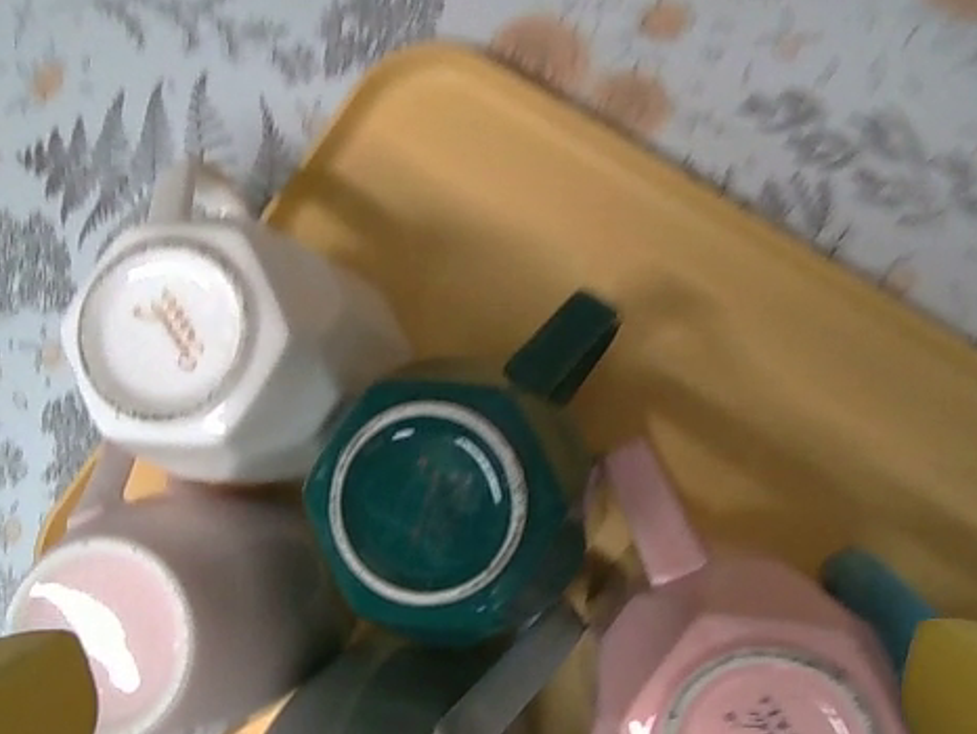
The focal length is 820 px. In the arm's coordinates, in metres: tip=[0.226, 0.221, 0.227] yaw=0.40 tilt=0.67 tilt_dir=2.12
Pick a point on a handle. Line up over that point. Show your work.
Handle: at (671, 550)
Where the gripper would land: (549, 595)
Offset right in the picture ≈ 0.031 m
Offset up in the picture ≈ 0.010 m
Picture right, in the arm's axes = (cos(yaw), sin(yaw)) = (cos(0.40), sin(0.40)) = (0.921, 0.389)
Picture up, in the arm's axes = (-sin(yaw), cos(yaw)) = (-0.389, 0.921)
Move = offset right × picture right + offset up × picture up = 0.031 × (0.921, 0.389) + 0.010 × (-0.389, 0.921) = (0.025, 0.021) m
New position = tip + move = (0.226, 0.221) + (0.025, 0.021) = (0.251, 0.242) m
Distance to move = √(0.025² + 0.021²) = 0.033 m
Lined up to begin with (within 0.02 m)? 0.033 ≥ 0.02, so no
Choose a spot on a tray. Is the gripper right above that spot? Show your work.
Tray: at (820, 420)
Where the gripper would land: (549, 595)
Offset right in the picture ≈ 0.093 m
Offset up in the picture ≈ 0.052 m
Picture right, in the arm's axes = (cos(yaw), sin(yaw)) = (cos(0.40), sin(0.40)) = (0.921, 0.389)
Picture up, in the arm's axes = (-sin(yaw), cos(yaw)) = (-0.389, 0.921)
Move = offset right × picture right + offset up × picture up = 0.093 × (0.921, 0.389) + 0.052 × (-0.389, 0.921) = (0.065, 0.084) m
New position = tip + move = (0.226, 0.221) + (0.065, 0.084) = (0.291, 0.305) m
Distance to move = √(0.065² + 0.084²) = 0.106 m
Lined up (within 0.02 m)? 0.106 ≥ 0.02, so no
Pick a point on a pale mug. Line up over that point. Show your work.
Pale mug: at (200, 602)
Where the gripper would land: (549, 595)
Offset right in the picture ≈ -0.089 m
Offset up in the picture ≈ -0.002 m
Picture right, in the arm's axes = (cos(yaw), sin(yaw)) = (cos(0.40), sin(0.40)) = (0.921, 0.389)
Picture up, in the arm's axes = (-sin(yaw), cos(yaw)) = (-0.389, 0.921)
Move = offset right × picture right + offset up × picture up = -0.089 × (0.921, 0.389) + (-0.002) × (-0.389, 0.921) = (-0.081, -0.036) m
New position = tip + move = (0.226, 0.221) + (-0.081, -0.036) = (0.145, 0.185) m
Distance to move = √((-0.081)² + (-0.036)²) = 0.089 m
Lined up to begin with (within 0.02 m)? 0.089 ≥ 0.02, so no
